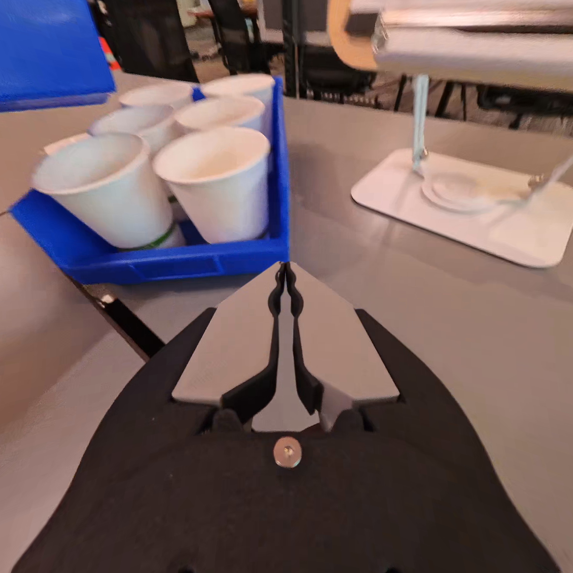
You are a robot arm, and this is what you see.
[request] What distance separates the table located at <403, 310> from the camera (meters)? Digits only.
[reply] 0.215
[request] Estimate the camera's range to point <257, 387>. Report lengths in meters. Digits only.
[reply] 0.069
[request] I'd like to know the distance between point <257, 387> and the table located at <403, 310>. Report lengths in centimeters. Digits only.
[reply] 18.5
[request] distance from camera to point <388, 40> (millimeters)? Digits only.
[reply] 192
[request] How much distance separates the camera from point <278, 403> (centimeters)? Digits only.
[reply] 17.8
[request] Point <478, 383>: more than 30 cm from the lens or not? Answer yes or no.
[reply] no
